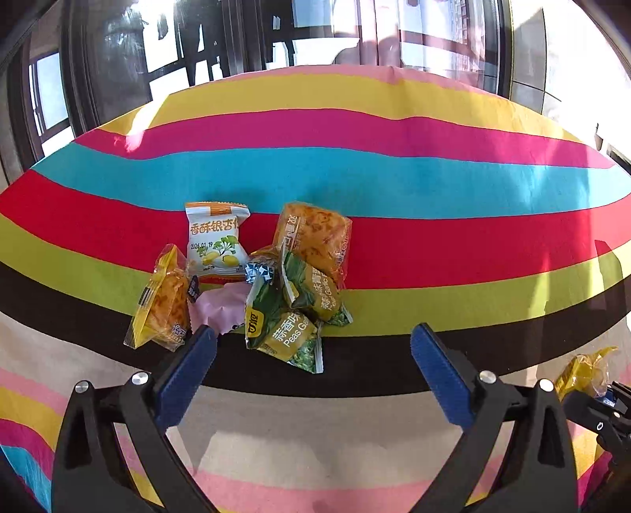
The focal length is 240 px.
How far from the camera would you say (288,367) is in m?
0.148

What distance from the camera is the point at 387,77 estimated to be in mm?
193

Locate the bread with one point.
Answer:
(583, 375)

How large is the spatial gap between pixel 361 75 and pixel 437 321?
241 mm

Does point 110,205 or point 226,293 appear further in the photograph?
point 110,205

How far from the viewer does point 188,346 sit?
0.086 m

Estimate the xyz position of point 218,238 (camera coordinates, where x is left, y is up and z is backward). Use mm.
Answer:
(76, 16, -182)

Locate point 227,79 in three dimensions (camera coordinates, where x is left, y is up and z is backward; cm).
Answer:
(9.5, 19.7, -20.0)

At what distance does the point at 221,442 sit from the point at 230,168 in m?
0.223

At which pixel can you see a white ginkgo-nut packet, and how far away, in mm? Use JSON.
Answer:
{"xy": [215, 241], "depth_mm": 182}

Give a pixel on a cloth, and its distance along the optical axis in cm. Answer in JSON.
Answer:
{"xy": [433, 190], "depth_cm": 20.8}

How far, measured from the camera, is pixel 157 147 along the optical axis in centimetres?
21.1

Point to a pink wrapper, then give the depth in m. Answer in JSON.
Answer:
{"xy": [221, 308], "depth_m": 0.155}

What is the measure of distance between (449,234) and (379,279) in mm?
86

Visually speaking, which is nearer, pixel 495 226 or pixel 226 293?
pixel 226 293

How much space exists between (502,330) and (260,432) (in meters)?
0.192

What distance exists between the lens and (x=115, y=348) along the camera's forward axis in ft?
0.483

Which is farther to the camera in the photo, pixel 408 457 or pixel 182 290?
pixel 182 290

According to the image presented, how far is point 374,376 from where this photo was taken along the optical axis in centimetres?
14.0

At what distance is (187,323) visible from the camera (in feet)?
0.524

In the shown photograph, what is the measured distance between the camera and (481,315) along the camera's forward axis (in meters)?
0.161
